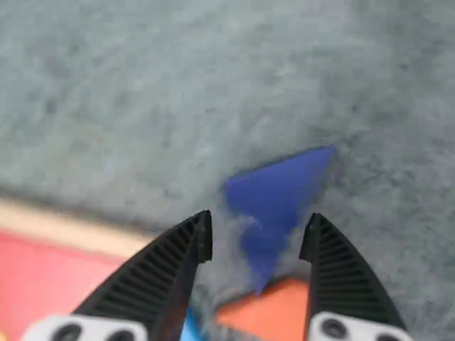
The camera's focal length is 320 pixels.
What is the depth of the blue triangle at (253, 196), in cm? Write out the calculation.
True span: about 3.6 cm
Edges: (227, 181), (300, 222)
Span in pixels = sqrt((300 - 227)^2 + (222 - 181)^2) = 84 px
Distance = focal length * true span / span in pixels = 320 * 3.6 / 84 = 13.7 cm
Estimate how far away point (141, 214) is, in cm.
14.2
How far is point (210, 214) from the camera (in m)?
0.133
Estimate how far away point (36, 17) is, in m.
0.141
